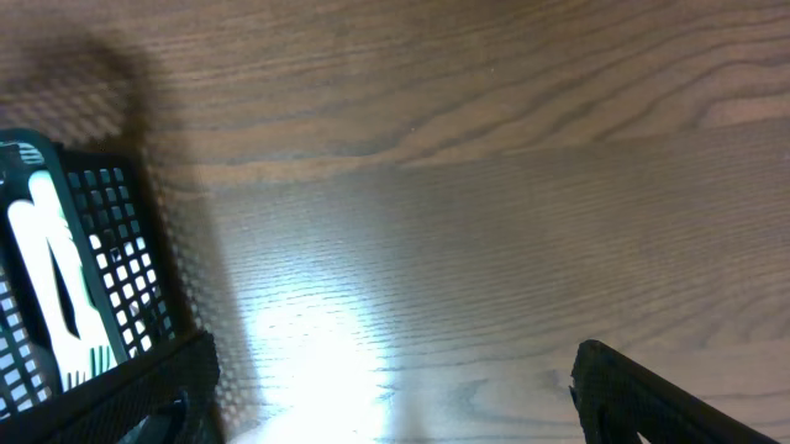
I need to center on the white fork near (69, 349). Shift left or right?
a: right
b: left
b
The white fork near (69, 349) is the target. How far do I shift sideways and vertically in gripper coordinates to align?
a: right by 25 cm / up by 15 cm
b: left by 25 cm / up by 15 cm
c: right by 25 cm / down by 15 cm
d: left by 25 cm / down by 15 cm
d
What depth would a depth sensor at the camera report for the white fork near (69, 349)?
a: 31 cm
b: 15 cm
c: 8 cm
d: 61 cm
a
